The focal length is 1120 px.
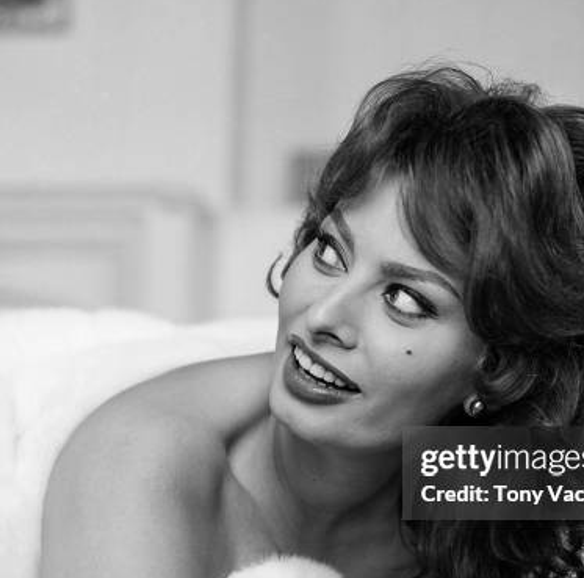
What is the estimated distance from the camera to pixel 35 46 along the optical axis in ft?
9.36

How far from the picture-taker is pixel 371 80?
2.84 metres

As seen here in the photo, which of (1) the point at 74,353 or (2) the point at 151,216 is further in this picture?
(2) the point at 151,216

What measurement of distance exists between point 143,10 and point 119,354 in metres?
2.01

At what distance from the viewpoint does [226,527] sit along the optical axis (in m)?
0.82

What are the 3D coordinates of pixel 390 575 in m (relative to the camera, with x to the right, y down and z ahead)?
(0.08, 0.24, 0.95)

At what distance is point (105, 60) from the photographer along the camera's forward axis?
9.28ft

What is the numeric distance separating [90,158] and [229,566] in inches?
83.3

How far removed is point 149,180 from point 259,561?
206cm

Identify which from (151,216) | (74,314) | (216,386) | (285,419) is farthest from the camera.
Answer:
(151,216)

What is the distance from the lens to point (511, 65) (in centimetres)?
272

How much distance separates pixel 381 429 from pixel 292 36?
226 cm

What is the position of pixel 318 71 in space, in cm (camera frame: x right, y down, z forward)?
(7, -55, 287)

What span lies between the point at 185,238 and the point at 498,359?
1933 mm

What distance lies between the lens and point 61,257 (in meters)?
2.65

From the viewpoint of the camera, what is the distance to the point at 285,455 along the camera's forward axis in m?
0.86

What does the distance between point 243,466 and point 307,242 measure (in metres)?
0.18

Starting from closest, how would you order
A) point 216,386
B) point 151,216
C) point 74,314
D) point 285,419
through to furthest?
point 285,419 → point 216,386 → point 74,314 → point 151,216

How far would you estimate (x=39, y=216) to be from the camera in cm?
263

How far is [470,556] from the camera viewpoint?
0.84 meters

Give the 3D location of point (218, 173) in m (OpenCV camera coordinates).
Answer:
(-0.18, -0.29, 2.79)

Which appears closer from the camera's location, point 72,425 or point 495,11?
point 72,425
